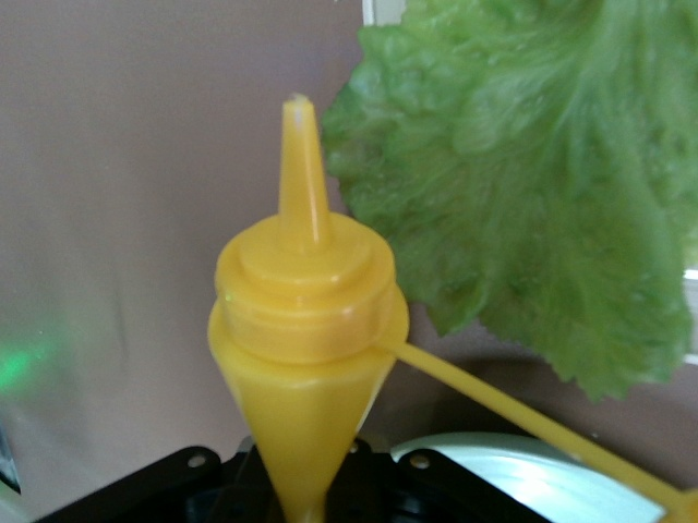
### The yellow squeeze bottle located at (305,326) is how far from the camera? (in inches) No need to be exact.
3 inches

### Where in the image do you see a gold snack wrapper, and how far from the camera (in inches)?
no gold snack wrapper in view

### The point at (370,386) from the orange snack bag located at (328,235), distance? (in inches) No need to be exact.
not in view

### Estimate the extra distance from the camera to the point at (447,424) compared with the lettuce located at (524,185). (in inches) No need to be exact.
3 inches

